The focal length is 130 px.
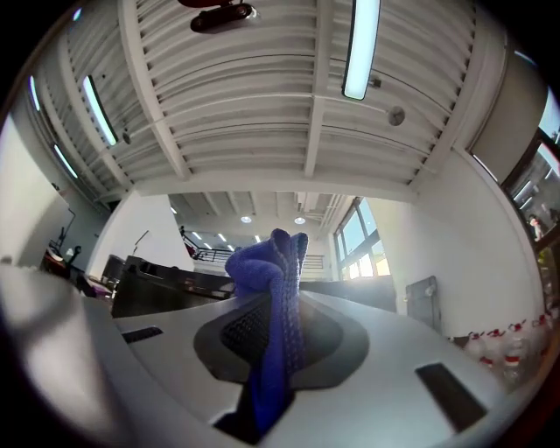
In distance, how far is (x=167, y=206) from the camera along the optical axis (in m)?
3.270

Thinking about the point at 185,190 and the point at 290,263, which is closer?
the point at 290,263

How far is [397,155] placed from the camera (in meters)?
1.447

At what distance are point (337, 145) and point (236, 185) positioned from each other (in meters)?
1.480

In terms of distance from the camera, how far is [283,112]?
121.5cm

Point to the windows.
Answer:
[360, 241]

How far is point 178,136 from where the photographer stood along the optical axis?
1.314 m

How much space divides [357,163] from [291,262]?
2121 millimetres

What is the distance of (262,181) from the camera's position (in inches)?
69.01

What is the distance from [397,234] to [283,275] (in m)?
3.091

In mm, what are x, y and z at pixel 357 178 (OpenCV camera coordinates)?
(1108, -718, 1789)

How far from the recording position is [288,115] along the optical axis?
1.237 meters

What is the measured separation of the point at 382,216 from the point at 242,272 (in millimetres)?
3477

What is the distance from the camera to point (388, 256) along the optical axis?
2441 mm

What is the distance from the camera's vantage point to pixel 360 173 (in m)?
1.810

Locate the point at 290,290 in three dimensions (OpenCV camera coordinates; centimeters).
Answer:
(0.4, 4.7, 9.0)

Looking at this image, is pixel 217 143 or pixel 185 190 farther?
pixel 185 190

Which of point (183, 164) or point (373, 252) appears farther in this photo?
point (373, 252)
